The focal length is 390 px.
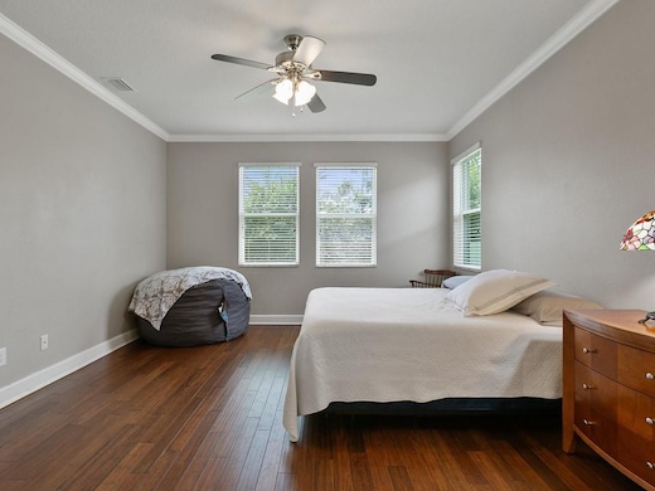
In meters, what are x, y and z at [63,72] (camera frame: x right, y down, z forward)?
(-2.26, -1.48, 3.20)

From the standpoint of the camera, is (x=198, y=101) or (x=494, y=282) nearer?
(x=494, y=282)

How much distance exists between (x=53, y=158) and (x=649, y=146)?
4.13m

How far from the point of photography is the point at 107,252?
3911 millimetres

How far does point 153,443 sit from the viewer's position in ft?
7.05

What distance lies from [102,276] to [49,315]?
803mm

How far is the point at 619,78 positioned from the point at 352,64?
1.85 m

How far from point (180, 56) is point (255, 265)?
2961mm

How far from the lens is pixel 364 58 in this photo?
316 centimetres

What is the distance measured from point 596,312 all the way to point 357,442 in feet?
4.72

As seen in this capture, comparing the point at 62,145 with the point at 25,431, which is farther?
the point at 62,145

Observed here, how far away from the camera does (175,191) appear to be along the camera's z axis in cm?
538

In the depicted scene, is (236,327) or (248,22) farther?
(236,327)

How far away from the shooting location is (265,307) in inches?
212

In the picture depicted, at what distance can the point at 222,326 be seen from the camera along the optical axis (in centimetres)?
438

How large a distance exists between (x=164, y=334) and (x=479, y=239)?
368cm

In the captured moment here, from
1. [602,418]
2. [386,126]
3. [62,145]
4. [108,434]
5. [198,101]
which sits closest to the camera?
[602,418]

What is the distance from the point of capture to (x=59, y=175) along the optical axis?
10.4 ft

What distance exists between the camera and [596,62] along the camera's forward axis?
254 centimetres

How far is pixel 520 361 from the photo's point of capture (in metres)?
2.28

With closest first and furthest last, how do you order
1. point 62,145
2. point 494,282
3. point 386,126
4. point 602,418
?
point 602,418, point 494,282, point 62,145, point 386,126

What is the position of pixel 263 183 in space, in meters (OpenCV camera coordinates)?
(-0.91, -0.89, 5.45)

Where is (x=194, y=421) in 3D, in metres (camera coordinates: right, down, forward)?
(-0.85, 1.12, 2.44)
